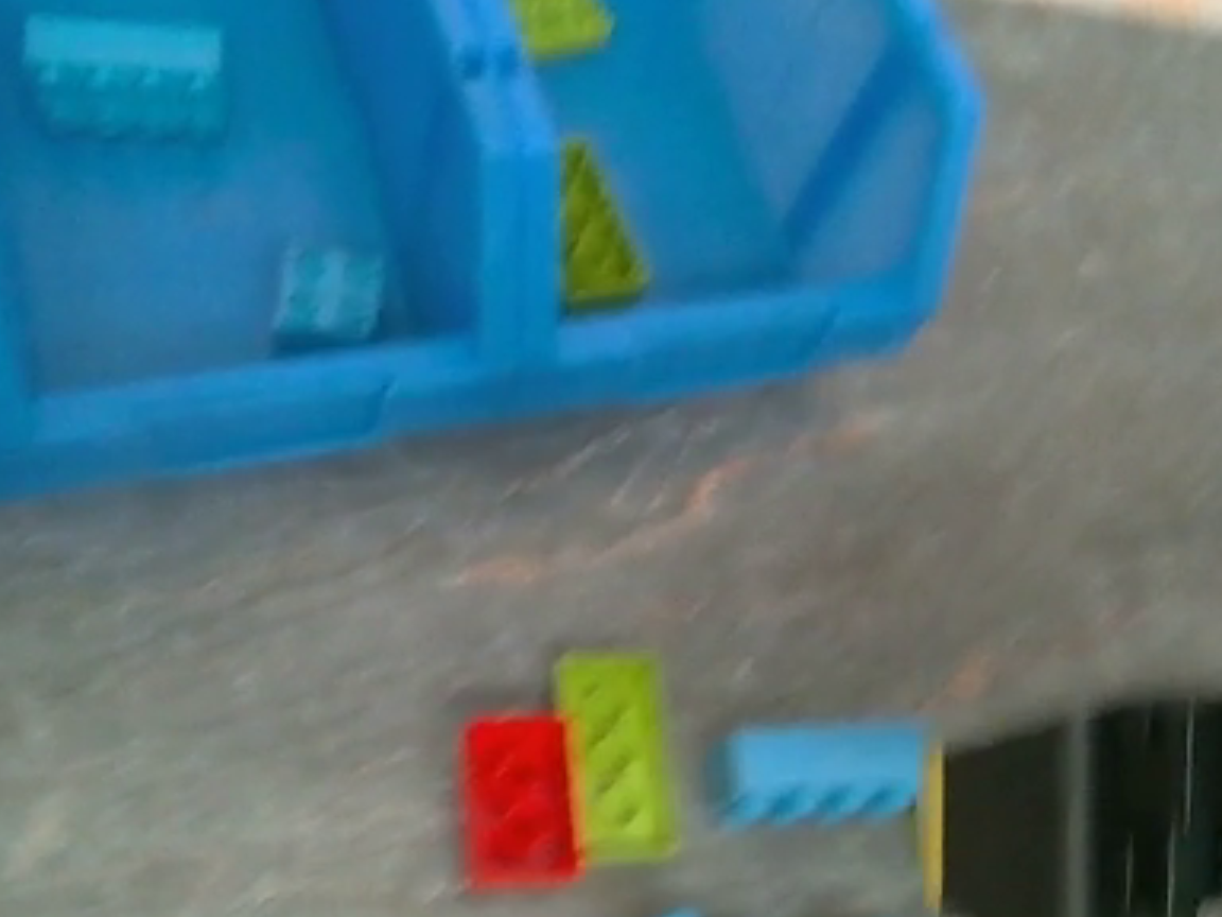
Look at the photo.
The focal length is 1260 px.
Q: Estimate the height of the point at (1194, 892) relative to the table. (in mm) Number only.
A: 174
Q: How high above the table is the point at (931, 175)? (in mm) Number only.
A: 88
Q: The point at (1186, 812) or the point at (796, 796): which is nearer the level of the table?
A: point at (796, 796)
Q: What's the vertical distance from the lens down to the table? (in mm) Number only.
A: 378
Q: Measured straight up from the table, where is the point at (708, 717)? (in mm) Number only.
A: 0
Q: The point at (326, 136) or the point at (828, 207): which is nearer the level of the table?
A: point at (326, 136)
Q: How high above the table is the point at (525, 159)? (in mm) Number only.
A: 108
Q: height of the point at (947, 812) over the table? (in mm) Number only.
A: 136
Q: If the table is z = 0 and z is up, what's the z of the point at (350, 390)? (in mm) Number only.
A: 54
